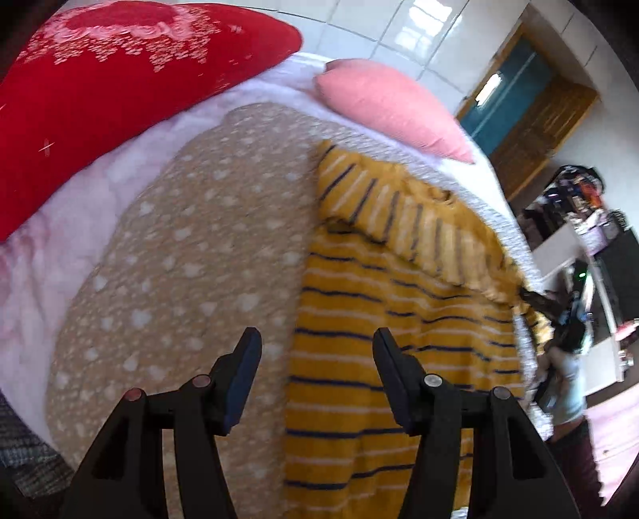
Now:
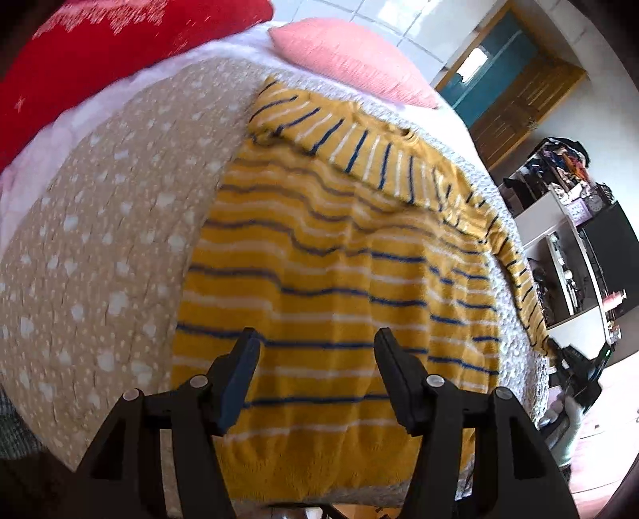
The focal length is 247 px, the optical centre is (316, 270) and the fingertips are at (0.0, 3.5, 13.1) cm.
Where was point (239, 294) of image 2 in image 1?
[341, 401]
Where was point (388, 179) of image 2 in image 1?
[442, 263]
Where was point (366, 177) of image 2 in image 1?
[425, 265]
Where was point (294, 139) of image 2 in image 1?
[365, 230]
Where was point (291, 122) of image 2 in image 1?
[358, 205]
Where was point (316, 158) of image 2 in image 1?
[385, 249]
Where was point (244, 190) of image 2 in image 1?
[327, 292]
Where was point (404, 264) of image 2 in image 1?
[457, 353]
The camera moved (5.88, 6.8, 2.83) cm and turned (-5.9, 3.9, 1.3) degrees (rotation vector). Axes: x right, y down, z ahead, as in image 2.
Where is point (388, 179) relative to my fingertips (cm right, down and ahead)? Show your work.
Same point in image 1: (442, 263)
Lens distortion: too large to triangulate
Estimated depth ≈ 27.7 cm
Right of the camera ≈ 8.7 cm
Down from the camera ≈ -11.1 cm
From the fingertips = (right, down, depth) - fingertips = (8.7, -11.1, 27.7) - (0.0, 3.5, 13.1) = (8.7, -14.6, 14.6) cm
Would closing now pinch that exact spot? no
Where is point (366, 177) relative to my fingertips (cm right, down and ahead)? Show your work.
Same point in image 1: (425, 265)
Lens distortion: too large to triangulate
Estimated depth ≈ 26.4 cm
Right of the camera ≈ 5.6 cm
Down from the camera ≈ -10.7 cm
From the fingertips = (right, down, depth) - fingertips = (5.6, -10.7, 26.4) - (0.0, 3.5, 13.1) = (5.6, -14.2, 13.3) cm
Would closing now pinch that exact spot? no
